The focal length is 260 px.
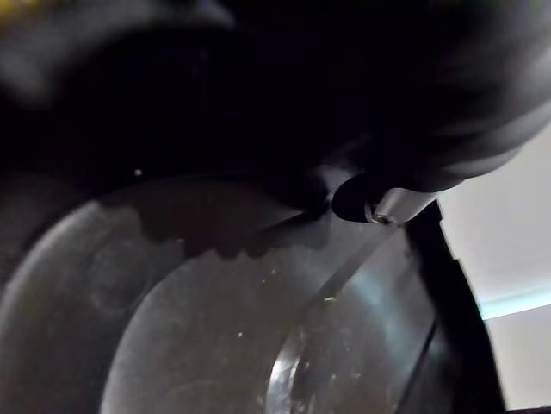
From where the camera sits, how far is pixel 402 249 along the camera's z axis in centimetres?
13.0

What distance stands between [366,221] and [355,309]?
0.136 feet

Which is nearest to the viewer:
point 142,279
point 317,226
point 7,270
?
point 7,270

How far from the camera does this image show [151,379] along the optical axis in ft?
0.292

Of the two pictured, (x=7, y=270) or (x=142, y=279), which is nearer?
(x=7, y=270)

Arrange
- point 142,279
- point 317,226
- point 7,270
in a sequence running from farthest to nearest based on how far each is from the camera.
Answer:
point 317,226 > point 142,279 > point 7,270

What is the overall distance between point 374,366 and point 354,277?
0.045m

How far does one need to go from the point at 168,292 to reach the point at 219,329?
23 mm

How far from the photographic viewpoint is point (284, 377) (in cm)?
9.6

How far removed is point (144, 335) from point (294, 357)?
0.054m

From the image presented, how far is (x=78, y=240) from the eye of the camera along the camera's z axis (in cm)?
7.6

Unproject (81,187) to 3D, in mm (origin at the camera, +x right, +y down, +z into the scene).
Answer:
(-65, -9, 85)

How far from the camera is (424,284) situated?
14.9 centimetres

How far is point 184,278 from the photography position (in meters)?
0.090

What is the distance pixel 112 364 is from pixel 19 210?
53 mm

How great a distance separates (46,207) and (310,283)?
89mm

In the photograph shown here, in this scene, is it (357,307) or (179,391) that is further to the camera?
(357,307)

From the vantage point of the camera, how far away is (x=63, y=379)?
2.93 inches

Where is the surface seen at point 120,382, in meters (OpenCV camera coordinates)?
(-0.053, 0.055, 0.085)

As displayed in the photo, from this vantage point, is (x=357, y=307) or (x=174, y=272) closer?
(x=174, y=272)

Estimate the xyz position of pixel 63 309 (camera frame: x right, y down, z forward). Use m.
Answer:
(-0.062, 0.027, 0.073)

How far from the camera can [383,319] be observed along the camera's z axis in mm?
133

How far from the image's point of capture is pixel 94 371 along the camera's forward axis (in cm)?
7.9
